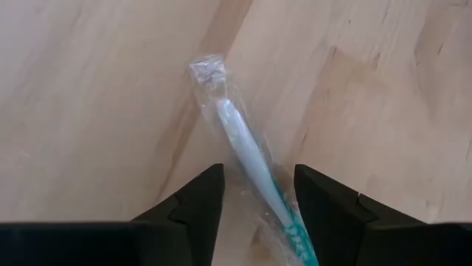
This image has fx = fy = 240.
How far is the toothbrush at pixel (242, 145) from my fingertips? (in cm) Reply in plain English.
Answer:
2.0 centimetres in a straight line.
